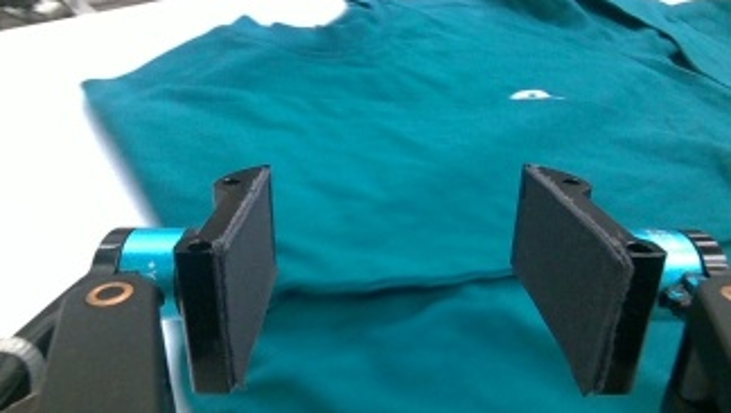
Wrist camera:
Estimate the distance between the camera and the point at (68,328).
~6.1 cm
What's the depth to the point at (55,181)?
~21.8 cm
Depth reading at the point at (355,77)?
~29.8 cm
